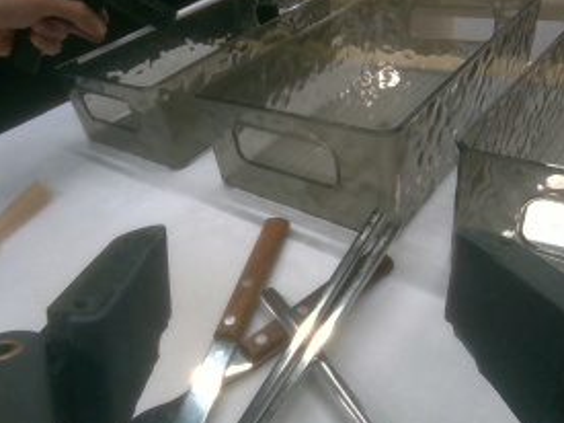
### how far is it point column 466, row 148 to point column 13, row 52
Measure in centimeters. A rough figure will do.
~38 cm

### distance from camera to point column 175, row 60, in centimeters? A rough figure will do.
~53 cm

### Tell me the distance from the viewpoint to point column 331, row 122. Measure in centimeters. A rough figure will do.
~25 cm

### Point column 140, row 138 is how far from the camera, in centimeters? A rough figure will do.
~39 cm

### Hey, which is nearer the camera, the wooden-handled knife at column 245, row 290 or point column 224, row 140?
The wooden-handled knife at column 245, row 290

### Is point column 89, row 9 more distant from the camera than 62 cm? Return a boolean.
False

